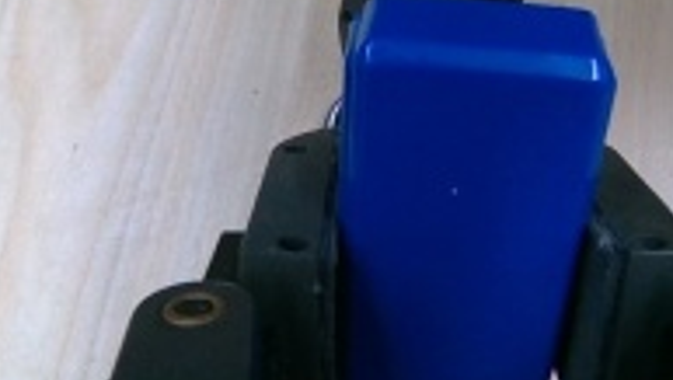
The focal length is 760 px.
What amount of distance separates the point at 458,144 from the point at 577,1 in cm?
14.5

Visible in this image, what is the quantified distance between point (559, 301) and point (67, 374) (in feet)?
0.449

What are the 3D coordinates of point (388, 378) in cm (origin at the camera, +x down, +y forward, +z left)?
(2.1, 8.4, -0.6)

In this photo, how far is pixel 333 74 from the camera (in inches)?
7.78

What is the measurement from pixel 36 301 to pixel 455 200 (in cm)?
14.3

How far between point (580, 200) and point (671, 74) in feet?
0.439

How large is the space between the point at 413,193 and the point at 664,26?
0.487 feet

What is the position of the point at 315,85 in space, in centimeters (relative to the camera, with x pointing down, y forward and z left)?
(-2.7, 19.7, 0.5)

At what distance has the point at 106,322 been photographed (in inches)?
7.21

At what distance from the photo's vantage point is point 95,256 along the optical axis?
0.620ft

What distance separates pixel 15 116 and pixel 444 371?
159mm

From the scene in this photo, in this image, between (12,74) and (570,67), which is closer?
(570,67)

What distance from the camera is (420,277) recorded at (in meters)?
0.078

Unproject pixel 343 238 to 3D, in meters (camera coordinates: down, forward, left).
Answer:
(0.005, 0.078, -0.001)

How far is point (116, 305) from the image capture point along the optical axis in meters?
0.184

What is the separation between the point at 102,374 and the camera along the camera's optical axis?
0.587 ft

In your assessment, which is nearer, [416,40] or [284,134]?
[416,40]

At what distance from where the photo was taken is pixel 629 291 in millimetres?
73

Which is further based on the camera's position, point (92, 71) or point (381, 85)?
point (92, 71)

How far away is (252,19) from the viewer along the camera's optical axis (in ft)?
0.675

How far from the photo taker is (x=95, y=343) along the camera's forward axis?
0.597 feet
